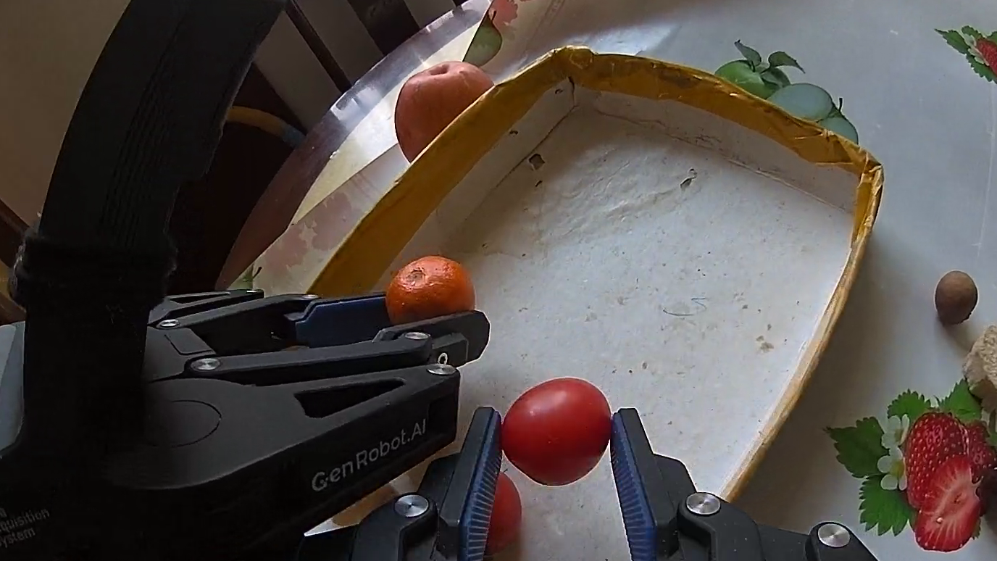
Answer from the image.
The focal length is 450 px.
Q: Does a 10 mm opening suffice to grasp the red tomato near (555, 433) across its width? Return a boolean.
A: false
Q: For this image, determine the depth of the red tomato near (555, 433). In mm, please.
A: 115 mm
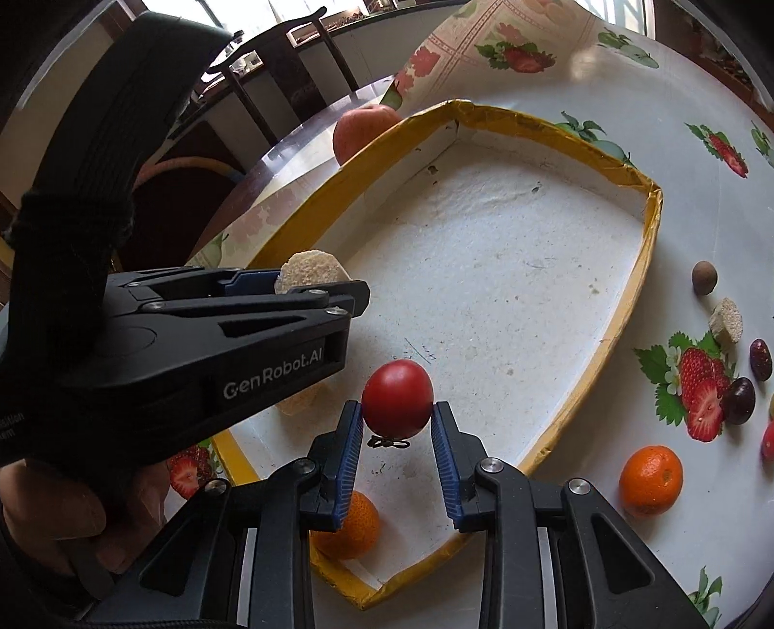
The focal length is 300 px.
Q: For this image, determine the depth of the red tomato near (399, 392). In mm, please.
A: 111 mm
